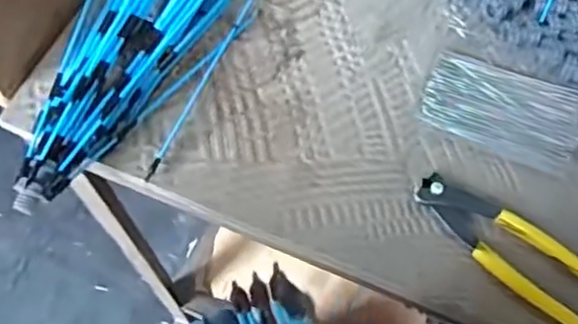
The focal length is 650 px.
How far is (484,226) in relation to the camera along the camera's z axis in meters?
0.47

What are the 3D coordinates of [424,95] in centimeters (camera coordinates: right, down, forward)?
(10.8, -5.3, 51.3)

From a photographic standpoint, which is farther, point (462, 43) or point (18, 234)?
point (18, 234)

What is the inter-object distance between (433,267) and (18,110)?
0.33 m

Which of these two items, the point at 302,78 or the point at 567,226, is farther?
the point at 302,78

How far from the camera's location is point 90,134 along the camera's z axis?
466 mm

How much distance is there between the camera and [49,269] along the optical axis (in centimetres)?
119.9

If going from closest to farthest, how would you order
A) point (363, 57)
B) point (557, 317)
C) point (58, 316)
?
point (557, 317) → point (363, 57) → point (58, 316)

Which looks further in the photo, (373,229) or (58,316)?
(58,316)

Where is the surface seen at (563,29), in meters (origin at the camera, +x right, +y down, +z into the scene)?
(0.226, -0.110, 0.522)

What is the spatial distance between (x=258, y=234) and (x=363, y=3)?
223 millimetres

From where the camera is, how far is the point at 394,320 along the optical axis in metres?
0.99

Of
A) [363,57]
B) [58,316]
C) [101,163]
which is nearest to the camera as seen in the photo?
[101,163]

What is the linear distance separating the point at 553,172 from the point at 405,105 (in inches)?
4.95

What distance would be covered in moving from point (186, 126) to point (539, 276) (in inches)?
11.13

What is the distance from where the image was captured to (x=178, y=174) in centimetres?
48.2

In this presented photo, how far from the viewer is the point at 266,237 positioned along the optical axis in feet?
1.55

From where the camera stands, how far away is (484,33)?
0.54m

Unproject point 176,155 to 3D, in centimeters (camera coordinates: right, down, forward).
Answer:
(-8.2, -0.5, 48.7)

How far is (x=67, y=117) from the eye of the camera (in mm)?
459

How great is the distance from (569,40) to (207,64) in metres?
0.29

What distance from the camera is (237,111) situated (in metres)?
0.51

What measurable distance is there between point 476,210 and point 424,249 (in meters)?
0.05
